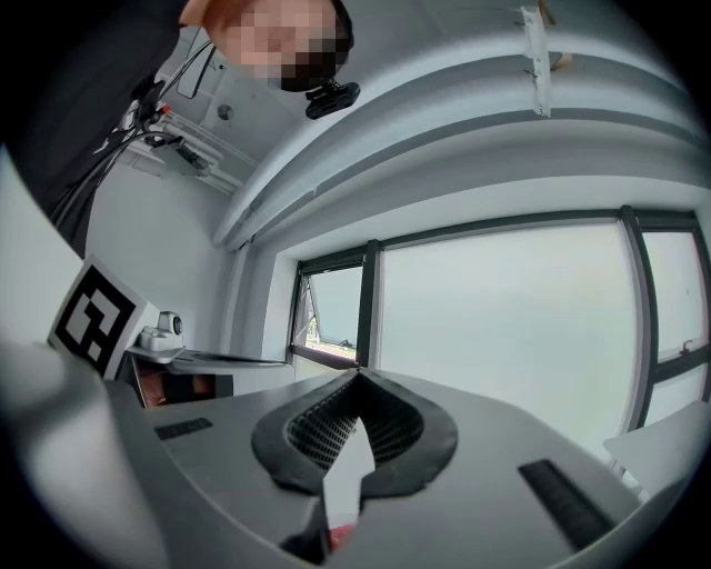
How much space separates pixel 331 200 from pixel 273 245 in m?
0.84

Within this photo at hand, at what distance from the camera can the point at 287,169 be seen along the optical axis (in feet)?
3.08

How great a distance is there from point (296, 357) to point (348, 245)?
45.65 inches

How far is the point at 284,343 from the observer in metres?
1.47

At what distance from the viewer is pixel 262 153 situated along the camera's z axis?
169.4 cm

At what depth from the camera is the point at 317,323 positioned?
1.68 m

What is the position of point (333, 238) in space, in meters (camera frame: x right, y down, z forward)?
(-0.170, -0.323, 1.125)

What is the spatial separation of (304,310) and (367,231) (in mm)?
1028

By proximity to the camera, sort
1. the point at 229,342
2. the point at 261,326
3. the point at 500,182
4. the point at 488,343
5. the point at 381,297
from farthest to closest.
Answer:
the point at 229,342, the point at 261,326, the point at 381,297, the point at 488,343, the point at 500,182

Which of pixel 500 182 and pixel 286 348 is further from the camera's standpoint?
pixel 286 348

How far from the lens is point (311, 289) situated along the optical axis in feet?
5.42

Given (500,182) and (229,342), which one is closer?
(500,182)

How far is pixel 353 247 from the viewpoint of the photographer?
1.24m

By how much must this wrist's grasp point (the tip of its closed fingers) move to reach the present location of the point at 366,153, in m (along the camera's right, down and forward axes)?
(0.041, -0.656, 0.549)

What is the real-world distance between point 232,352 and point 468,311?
2.37 meters

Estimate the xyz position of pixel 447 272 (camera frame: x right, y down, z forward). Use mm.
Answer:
(495, -70, 875)

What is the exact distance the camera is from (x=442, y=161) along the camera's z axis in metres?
0.65

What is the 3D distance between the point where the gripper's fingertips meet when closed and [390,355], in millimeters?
971

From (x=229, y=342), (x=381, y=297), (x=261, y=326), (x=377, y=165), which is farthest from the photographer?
(x=229, y=342)

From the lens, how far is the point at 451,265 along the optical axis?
868 millimetres

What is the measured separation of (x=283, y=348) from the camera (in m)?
1.46

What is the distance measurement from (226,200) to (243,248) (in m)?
0.84

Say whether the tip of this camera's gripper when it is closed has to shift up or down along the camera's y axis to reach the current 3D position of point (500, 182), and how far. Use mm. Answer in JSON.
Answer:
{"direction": "up", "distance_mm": 459}

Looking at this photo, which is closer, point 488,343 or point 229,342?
point 488,343

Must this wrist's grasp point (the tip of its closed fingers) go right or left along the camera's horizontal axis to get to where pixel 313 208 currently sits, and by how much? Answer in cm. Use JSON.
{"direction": "left", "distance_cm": 32.4}

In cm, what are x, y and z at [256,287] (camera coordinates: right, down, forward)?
(-109.8, 2.1, 163.7)

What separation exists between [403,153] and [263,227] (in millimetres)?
1478
